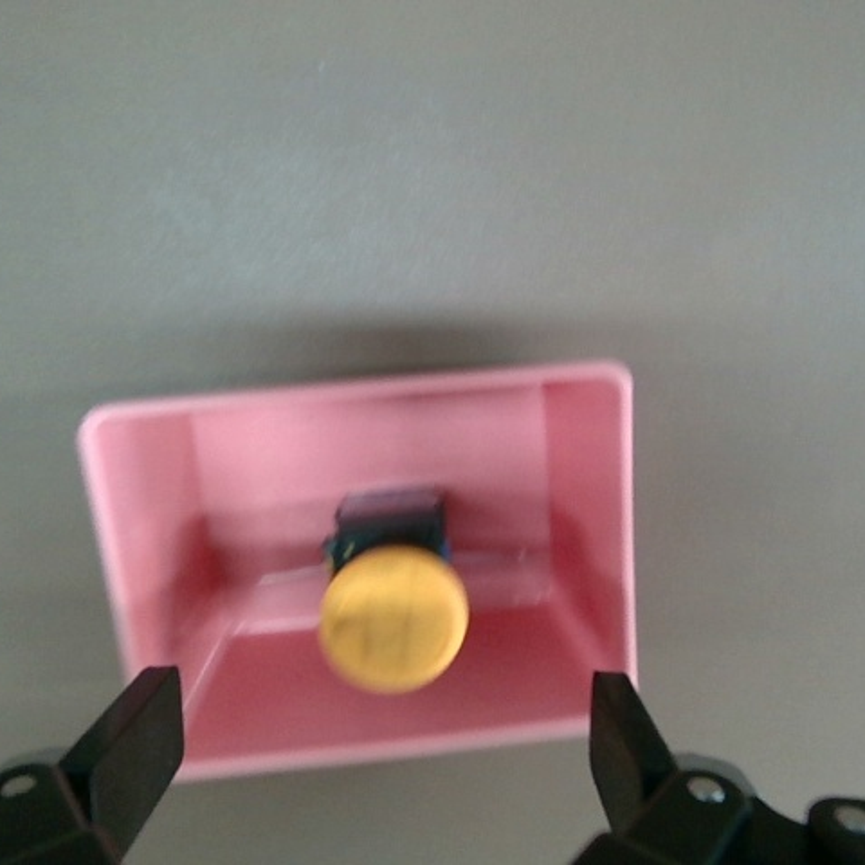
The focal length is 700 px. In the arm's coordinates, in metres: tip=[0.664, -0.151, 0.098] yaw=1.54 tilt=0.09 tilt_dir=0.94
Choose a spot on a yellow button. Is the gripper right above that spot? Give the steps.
Yellow button: pixel (395, 611)
Going straight down, the gripper lands at: (391, 650)
Gap right in the picture ≈ 0.001 m
Gap up in the picture ≈ 0.011 m
Picture right, in the arm's axes = (cos(yaw), sin(yaw)) = (cos(1.54), sin(1.54)) = (0.031, 1.000)
Picture up, in the arm's axes = (-sin(yaw), cos(yaw)) = (-1.000, 0.031)
Move = gap right × picture right + gap up × picture up = 0.001 × (0.031, 1.000) + 0.011 × (-1.000, 0.031) = (-0.011, 0.001) m
Target = tip + move = (0.664, -0.151) + (-0.011, 0.001) = (0.653, -0.150) m
Length of the move = √((-0.011)² + 0.001²) = 0.011 m
Lined up (within 0.02 m)? 0.011 < 0.02, so yes
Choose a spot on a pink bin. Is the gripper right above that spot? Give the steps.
Pink bin: pixel (215, 491)
Going straight down, the gripper lands at: (391, 650)
Gap right in the picture ≈ -0.062 m
Gap up in the picture ≈ 0.025 m
Picture right, in the arm's axes = (cos(yaw), sin(yaw)) = (cos(1.54), sin(1.54)) = (0.031, 1.000)
Picture up, in the arm's axes = (-sin(yaw), cos(yaw)) = (-1.000, 0.031)
Move = gap right × picture right + gap up × picture up = -0.062 × (0.031, 1.000) + 0.025 × (-1.000, 0.031) = (-0.027, -0.061) m
Target = tip + move = (0.664, -0.151) + (-0.027, -0.061) = (0.637, -0.212) m
Length of the move = √((-0.027)² + (-0.061)²) = 0.067 m
Lined up (within 0.02 m)? 0.067 ≥ 0.02, so no
